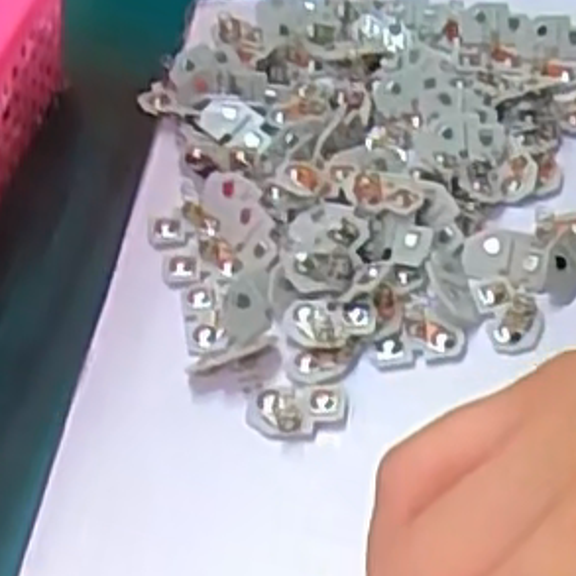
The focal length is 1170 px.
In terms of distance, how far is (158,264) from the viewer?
1.178 ft

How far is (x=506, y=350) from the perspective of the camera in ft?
1.047

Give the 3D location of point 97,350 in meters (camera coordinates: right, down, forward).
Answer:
(-0.054, 0.018, 0.337)

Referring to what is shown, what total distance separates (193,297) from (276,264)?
2.7cm

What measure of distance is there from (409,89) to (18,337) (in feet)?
0.510

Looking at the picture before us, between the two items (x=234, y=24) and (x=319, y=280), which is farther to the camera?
(x=234, y=24)

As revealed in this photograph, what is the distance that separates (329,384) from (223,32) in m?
0.174

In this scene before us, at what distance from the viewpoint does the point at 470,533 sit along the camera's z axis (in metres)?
0.178

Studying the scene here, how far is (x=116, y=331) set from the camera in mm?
342

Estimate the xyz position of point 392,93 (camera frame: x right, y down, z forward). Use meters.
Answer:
(0.035, -0.066, 0.392)

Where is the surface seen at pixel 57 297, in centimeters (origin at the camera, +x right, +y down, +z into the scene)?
(-8.0, 0.3, 41.3)

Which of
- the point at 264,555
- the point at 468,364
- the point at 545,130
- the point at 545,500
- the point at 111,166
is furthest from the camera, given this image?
the point at 111,166

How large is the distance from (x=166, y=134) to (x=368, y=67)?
0.242 ft

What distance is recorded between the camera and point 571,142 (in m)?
0.373

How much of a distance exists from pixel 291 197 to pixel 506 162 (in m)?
0.069

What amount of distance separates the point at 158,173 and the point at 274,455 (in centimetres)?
11.9

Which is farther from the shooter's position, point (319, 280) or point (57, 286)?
point (57, 286)

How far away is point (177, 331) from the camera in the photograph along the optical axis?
1.108ft

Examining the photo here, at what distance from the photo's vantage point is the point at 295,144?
37.6 centimetres

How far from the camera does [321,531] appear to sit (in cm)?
28.8

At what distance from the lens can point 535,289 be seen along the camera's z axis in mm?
330

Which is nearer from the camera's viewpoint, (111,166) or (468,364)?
(468,364)

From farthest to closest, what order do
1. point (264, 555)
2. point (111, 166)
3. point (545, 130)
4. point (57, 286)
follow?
point (111, 166), point (57, 286), point (545, 130), point (264, 555)
